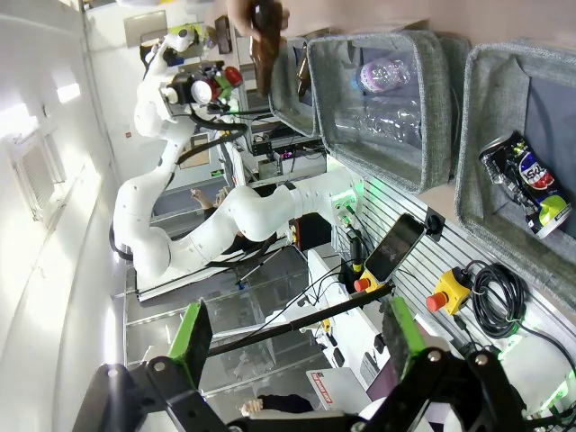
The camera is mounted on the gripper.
Need depth of the dark can at 526,184 from the camera. Answer: 28.6 centimetres
Find the depth of the Can basket at 475,126. Answer: 31.7 centimetres
is the spot at pixel 130,89 more distant from the lens than the spot at pixel 344,213
Return a boolean. Answer: true
How far away from the viewer does the spot at pixel 390,146 sit? Answer: 56.7 centimetres
camera to the spot at pixel 261,147 distance pls Answer: 236.0 centimetres
What is the distance between the camera and the spot at pixel 67,139? Answer: 306.7 centimetres
